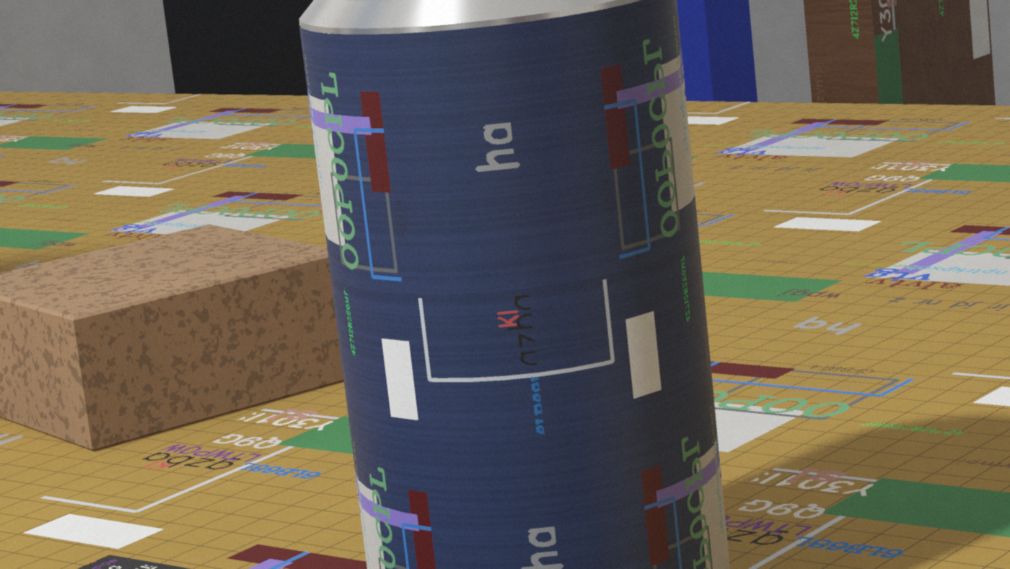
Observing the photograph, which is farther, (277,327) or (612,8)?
(277,327)

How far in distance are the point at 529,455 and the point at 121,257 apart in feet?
0.920

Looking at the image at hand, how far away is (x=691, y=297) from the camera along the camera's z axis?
18.37 inches

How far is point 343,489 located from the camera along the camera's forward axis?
599 millimetres

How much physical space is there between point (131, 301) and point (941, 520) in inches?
8.66

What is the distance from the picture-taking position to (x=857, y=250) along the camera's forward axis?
777 millimetres

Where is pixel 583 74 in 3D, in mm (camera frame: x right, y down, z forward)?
(13, -35, 442)

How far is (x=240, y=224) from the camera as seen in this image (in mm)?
920

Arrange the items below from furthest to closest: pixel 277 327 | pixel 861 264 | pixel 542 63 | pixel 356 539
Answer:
pixel 861 264 > pixel 277 327 > pixel 356 539 > pixel 542 63

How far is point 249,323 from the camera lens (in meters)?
0.673

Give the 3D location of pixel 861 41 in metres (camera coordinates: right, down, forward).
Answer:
(0.284, -0.194, 2.133)

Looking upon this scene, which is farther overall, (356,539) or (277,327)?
(277,327)

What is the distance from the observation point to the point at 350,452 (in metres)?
0.628

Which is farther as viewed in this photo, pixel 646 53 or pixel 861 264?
pixel 861 264

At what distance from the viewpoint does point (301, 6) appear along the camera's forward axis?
2.693 m

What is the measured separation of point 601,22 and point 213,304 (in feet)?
0.806

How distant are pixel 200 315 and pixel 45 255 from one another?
25.2cm

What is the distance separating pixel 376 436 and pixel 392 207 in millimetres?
43

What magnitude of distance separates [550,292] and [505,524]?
0.135ft

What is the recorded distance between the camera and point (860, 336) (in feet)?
2.234

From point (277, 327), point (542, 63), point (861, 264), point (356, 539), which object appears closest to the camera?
point (542, 63)

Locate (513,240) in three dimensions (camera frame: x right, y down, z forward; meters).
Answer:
(0.001, -0.007, 0.445)

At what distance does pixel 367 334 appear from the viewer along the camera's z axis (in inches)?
18.18
